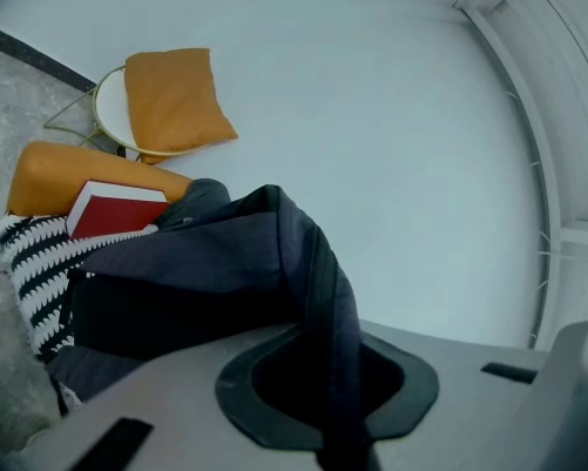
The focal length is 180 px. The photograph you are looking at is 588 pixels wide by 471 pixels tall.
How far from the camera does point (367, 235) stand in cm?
78.8

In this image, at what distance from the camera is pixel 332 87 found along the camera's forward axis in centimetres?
68.8

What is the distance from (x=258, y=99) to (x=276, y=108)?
0.327 ft

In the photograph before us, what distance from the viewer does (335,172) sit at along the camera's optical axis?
30.06 inches

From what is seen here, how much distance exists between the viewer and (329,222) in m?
0.79

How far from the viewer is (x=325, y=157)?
29.75 inches

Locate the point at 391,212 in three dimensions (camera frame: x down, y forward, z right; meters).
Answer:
(-0.113, 0.770, 0.467)

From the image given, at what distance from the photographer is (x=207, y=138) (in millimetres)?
633

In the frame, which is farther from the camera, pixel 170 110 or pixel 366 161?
pixel 366 161

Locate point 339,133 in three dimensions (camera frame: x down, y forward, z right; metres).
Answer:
(-0.476, 0.732, 0.203)

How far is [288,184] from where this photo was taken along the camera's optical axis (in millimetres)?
782

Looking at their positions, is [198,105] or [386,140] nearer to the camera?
[198,105]

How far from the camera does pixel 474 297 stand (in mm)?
825

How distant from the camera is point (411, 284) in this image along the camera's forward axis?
0.81m

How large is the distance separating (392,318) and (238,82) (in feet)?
4.80

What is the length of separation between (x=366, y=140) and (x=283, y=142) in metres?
0.39

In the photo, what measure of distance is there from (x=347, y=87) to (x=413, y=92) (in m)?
0.39

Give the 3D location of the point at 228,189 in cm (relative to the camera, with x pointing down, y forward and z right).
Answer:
(-20.9, 79.3, -30.6)

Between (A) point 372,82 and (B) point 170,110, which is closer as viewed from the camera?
(B) point 170,110

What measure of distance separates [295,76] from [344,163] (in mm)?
498

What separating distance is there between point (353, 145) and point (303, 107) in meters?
0.30
